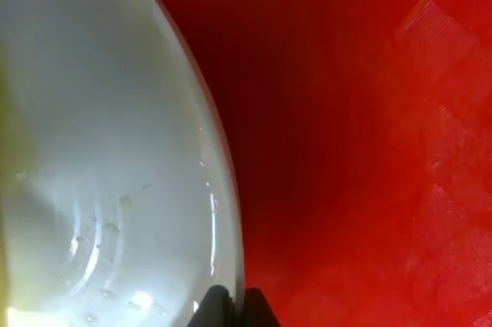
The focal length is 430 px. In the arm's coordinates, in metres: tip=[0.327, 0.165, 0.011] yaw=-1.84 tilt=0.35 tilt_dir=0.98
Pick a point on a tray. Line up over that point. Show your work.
Tray: pixel (449, 114)
Spot straight below the gripper: (254, 269)
Offset right in the image ≈ 0.040 m
Offset up in the image ≈ 0.044 m
Image right, in the arm's axes = (cos(yaw), sin(yaw)) = (cos(-1.84), sin(-1.84)) = (-0.266, -0.964)
Image up, in the arm's axes = (-sin(yaw), cos(yaw)) = (0.964, -0.266)
Move = offset right × image right + offset up × image up = 0.040 × (-0.266, -0.964) + 0.044 × (0.964, -0.266) = (0.032, -0.050) m
New position = tip + move = (0.327, 0.165) + (0.032, -0.050) = (0.359, 0.115) m
Length of the move = √(0.032² + (-0.050)²) = 0.059 m
Already lined up (within 0.02 m)? 0.059 ≥ 0.02, so no
